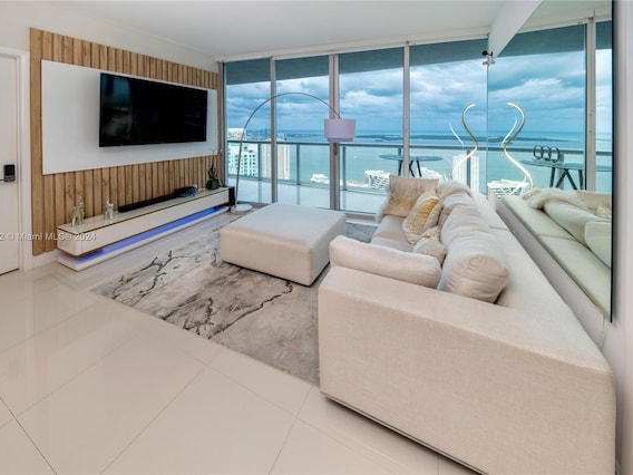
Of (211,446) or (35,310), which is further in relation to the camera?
(35,310)

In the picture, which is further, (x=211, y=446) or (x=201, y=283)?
(x=201, y=283)

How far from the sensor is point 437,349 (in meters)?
1.29

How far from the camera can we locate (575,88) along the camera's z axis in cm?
161

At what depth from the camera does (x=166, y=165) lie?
4843 mm

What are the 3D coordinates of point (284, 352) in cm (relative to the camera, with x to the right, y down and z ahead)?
(-20, 71, 210)

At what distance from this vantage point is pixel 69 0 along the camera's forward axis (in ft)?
10.5

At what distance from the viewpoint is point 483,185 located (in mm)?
4613

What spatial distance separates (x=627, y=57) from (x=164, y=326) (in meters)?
2.73

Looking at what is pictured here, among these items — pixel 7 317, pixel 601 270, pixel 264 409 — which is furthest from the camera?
pixel 7 317

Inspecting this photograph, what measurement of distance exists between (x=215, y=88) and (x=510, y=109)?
14.8 ft

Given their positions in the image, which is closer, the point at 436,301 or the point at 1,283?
the point at 436,301

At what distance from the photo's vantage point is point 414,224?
2.99 m

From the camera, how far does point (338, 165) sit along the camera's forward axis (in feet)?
17.5

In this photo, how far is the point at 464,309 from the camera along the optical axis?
1329 millimetres

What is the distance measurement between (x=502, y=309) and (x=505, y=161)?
2.25 meters

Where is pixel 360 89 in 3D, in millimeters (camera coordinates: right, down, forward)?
(644, -2175, 5030)

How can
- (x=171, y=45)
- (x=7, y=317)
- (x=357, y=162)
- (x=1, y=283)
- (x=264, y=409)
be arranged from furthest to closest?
(x=357, y=162) → (x=171, y=45) → (x=1, y=283) → (x=7, y=317) → (x=264, y=409)

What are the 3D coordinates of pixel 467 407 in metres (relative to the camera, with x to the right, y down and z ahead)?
(0.56, 0.63, 1.27)

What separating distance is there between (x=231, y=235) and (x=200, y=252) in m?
0.69

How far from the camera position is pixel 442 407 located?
4.33ft

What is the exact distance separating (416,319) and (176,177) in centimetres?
465

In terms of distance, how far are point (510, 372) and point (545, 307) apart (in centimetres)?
35
